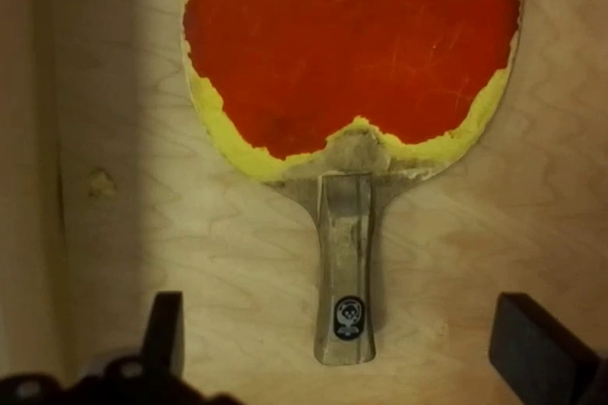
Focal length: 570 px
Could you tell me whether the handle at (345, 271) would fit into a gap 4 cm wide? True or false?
True

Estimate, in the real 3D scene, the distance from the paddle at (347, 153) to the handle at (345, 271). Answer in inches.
2.3 in

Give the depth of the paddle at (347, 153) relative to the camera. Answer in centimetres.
26.8 cm

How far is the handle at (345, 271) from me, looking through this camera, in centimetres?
28.7 cm

